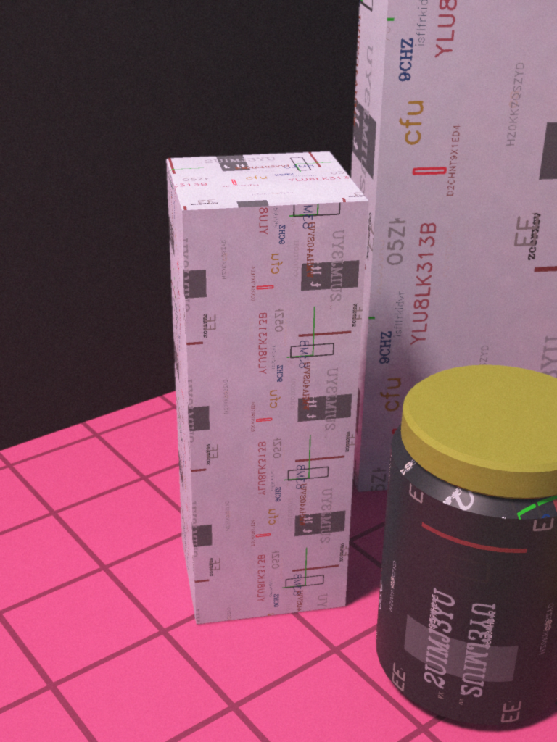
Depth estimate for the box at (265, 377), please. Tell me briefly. The depth of the box at (265, 377) is 416 millimeters.
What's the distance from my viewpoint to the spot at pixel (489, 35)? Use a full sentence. Looking through the camera, the spot at pixel (489, 35) is about 455 millimeters away.
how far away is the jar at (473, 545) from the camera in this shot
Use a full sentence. The photo places the jar at (473, 545) at a depth of 375 millimeters.
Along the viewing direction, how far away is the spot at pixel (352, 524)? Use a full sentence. Looking through the camera, the spot at pixel (352, 524) is about 542 millimeters away.
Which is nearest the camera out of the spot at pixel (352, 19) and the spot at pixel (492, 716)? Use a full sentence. In this photo, of the spot at pixel (352, 19) and the spot at pixel (492, 716), the one closer to the camera is the spot at pixel (492, 716).
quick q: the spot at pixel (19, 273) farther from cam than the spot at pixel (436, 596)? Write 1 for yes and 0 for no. 1
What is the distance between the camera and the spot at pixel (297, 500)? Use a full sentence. The distance from the camera to the spot at pixel (297, 500) is 449 millimeters.
